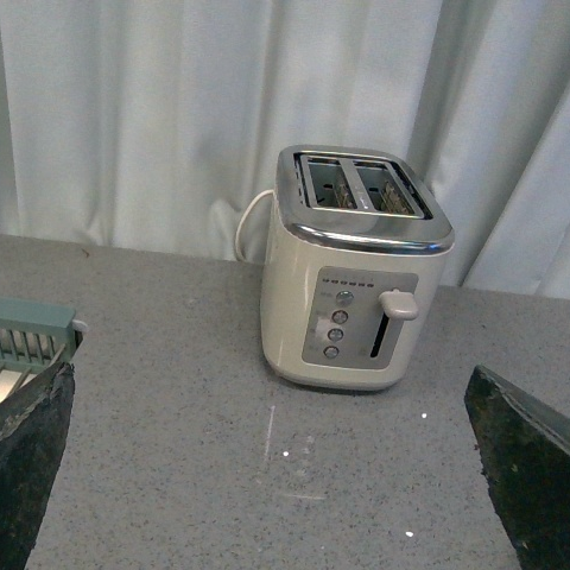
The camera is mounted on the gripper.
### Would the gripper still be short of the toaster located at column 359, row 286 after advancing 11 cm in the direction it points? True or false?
true

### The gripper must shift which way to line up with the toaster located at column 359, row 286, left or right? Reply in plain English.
Measured against the claw, the toaster located at column 359, row 286 lies right.

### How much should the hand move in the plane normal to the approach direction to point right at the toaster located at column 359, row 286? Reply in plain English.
To center the toaster located at column 359, row 286 on the tool axis, the gripper moves 10.6 cm to the right and 12.9 cm down.

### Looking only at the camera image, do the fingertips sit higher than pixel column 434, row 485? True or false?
True.

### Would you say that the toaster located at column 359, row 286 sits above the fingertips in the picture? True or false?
True.

